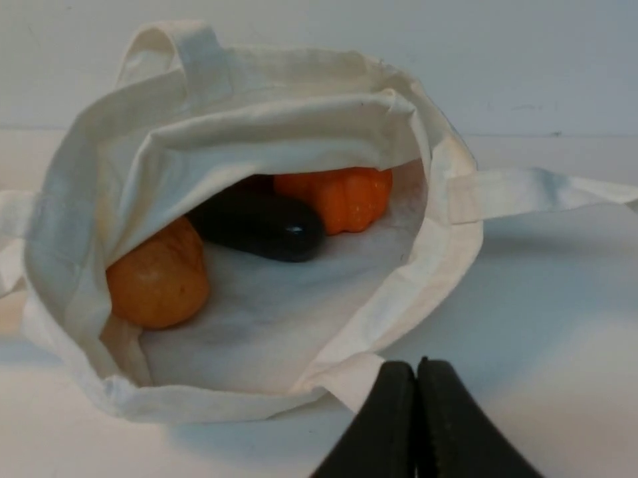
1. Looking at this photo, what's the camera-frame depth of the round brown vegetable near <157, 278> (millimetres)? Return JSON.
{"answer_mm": 319}
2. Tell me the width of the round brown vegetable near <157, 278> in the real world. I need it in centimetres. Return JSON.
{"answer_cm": 5.7}
